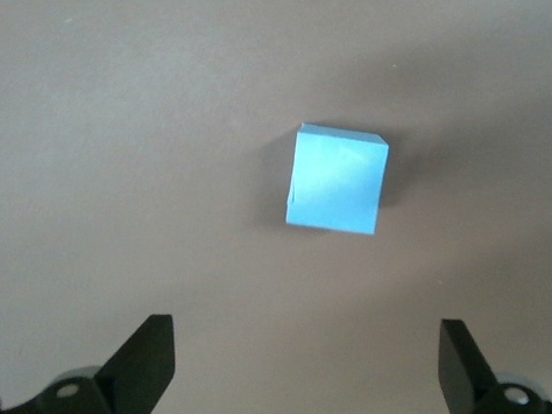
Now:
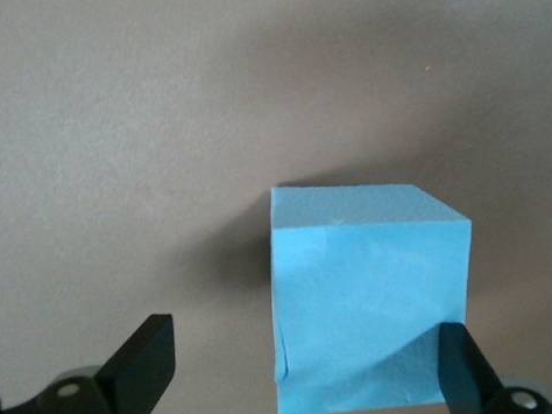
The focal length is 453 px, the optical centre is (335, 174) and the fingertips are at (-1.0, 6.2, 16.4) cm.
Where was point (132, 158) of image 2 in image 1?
[230, 91]
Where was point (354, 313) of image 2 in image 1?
[329, 179]
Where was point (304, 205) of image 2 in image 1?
[315, 130]
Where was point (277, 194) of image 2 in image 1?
[304, 125]
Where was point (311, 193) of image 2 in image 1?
[322, 127]
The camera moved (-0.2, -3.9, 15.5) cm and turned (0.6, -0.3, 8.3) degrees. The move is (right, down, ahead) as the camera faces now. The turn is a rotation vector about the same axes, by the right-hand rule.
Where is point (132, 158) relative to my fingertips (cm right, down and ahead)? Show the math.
In image 1: (230, 91)
Lens distortion: small
With the camera's turn undone = (230, 91) rotated by (-0.6, 0.3, -8.3) degrees = (222, 112)
Disparity in x = 222 - 132 = 90 px
Pixels from centre = 222 - 335 = -113 px
Depth = (focal length * move right - pixels from centre * move ahead) / disparity = (453 * (-0.2) - (-113) * 15.5) / 90 = (-90.6 - (-1751.5)) / 90 = 1660.9 / 90 = 18.5 cm
Right of the camera = (x - centre x) * depth / focal length = (132 - 335) * 18.5 / 453 = -8.3 cm
Down from the camera = (y - centre y) * depth / focal length = (158 - 174) * 18.5 / 453 = -0.7 cm
From the fingertips = (right, down, depth) - fingertips = (-8.3, -0.7, 18.5) - (-1.0, 6.2, 16.4) = (-7.3, -6.9, 2.1) cm
Would the fingertips close on that exact spot? no
